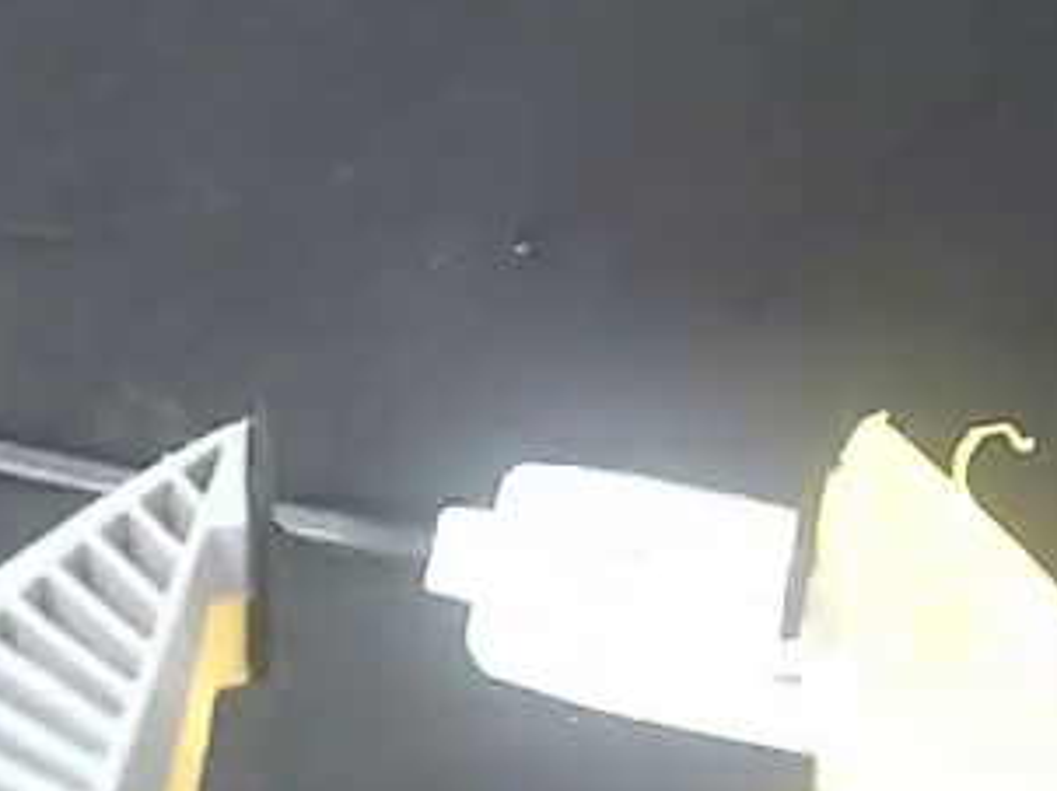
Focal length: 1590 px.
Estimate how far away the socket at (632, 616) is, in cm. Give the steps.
Actual span ≈ 3.0 cm
Edges: (613, 714), (659, 480)
Apparent span = sqrt((659 - 613)^2 + (714 - 480)^2) = 238 px
Distance = focal length * actual span / apparent span = 1590 * 3.0 / 238 = 20.0 cm
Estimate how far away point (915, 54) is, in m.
0.236
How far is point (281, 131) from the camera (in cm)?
22.7
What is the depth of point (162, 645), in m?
0.095
